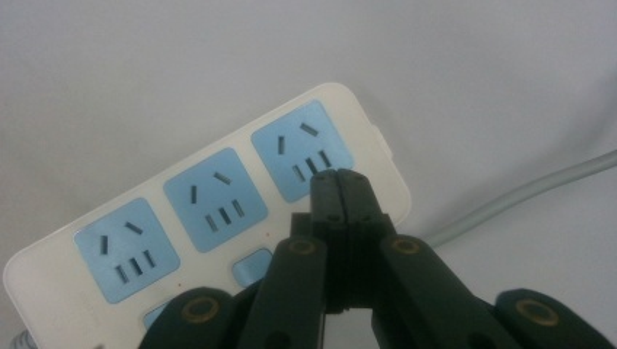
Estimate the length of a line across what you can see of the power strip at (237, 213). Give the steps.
Real size ≈ 16.6 cm
Edge pixels: (25, 320), (383, 141)
Size in pixels = √((383 − 25)² + (320 − 141)²) = 400 px
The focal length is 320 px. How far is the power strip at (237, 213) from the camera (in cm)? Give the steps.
Depth = focal length × real size / size in pixels = 320 × 16.6 / 400 = 13.3 cm
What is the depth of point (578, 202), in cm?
17.2
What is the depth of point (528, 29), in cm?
17.5
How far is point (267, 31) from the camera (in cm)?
16.8
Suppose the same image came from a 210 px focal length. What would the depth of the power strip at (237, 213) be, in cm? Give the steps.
Depth = focal length × real size / size in pixels = 210 × 16.6 / 400 = 8.7 cm
